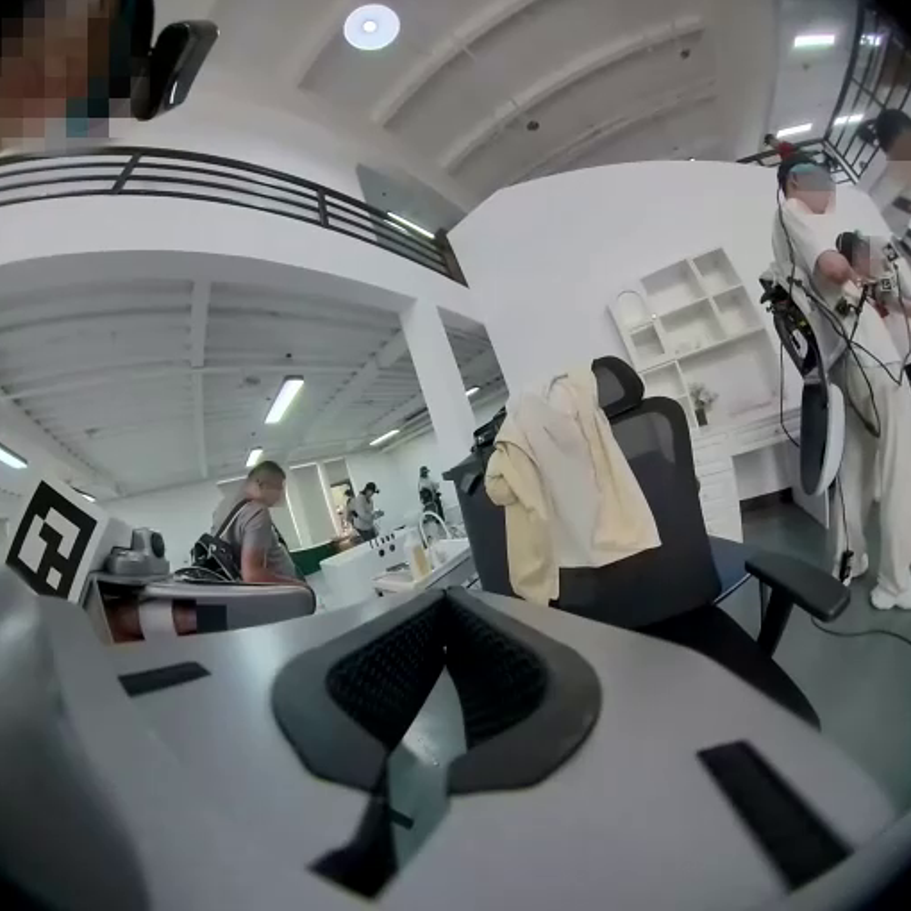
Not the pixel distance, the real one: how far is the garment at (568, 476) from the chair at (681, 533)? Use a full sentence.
The distance of the garment from the chair is about 31.4 centimetres.
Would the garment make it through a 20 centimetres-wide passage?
No
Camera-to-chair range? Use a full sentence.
The chair has a depth from the camera of 50.9 centimetres.
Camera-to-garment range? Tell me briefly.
From the lens, the garment is about 61.4 centimetres away.
